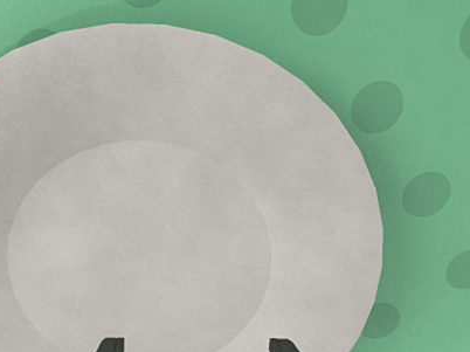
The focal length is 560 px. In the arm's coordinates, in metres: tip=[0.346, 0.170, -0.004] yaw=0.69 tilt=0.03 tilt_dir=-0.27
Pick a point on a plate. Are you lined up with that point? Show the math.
Plate: pixel (135, 234)
Going straight down, the gripper lands at: (184, 237)
Error right in the image ~ -0.019 m
Error up in the image ~ 0.002 m
Image right, in the arm's axes = (cos(yaw), sin(yaw)) = (cos(0.69), sin(0.69)) = (0.771, 0.637)
Image up, in the arm's axes = (-sin(yaw), cos(yaw)) = (-0.637, 0.771)
Move = error right * image right + error up * image up = -0.019 * (0.771, 0.637) + 0.002 * (-0.637, 0.771) = (-0.016, -0.011) m
Target = tip + move = (0.346, 0.170) + (-0.016, -0.011) = (0.330, 0.159) m
Distance to move = sqrt((-0.016)**2 + (-0.011)**2) = 0.019 m
Lined up (within 0.02 m)? 0.019 < 0.02, so yes
